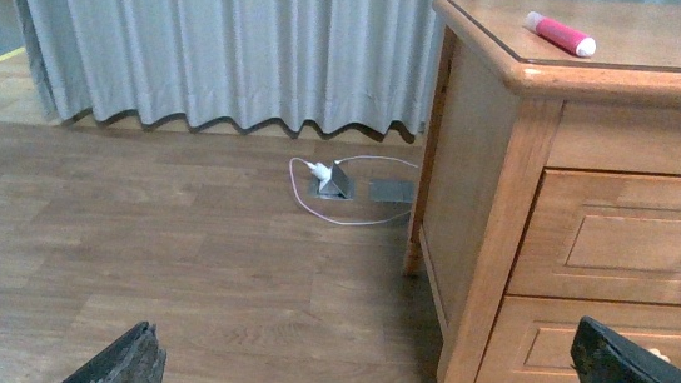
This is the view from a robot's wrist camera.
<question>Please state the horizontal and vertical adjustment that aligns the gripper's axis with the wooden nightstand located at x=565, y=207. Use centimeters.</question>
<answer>23.1 cm to the right, 14.0 cm down.</answer>
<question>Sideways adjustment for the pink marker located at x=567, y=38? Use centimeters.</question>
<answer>21.1 cm to the right.</answer>
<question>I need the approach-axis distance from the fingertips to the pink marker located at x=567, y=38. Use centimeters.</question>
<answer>Around 37.8 cm.</answer>
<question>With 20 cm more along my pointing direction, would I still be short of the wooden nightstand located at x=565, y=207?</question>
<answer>Yes.</answer>
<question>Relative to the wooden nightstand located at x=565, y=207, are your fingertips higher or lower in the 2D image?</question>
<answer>Lower.</answer>
